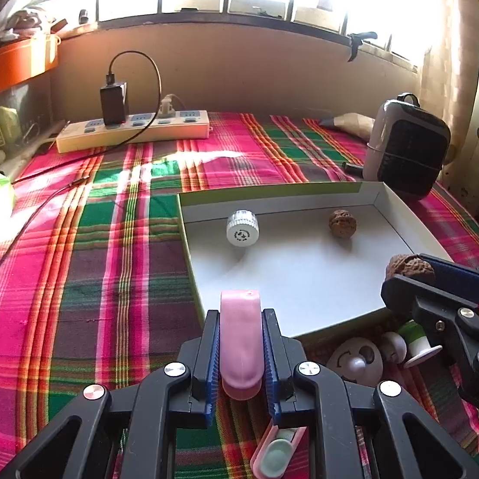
Would the test x < width / 2 evaluate to true for the walnut at pixel (342, 223)?
Answer: No
Of the two sideways gaps around the power strip at pixel (133, 130), is the gap to the left border the larger one?
Answer: No
Sharing only one half of the picture, left or right, which half would mostly leave out the walnut at pixel (342, 223)?
Answer: Left
Hooking the green-and-white spool at pixel (415, 341) and towing it rightward across the picture would take it which way, away from the centre or toward the centre?
Answer: Away from the centre
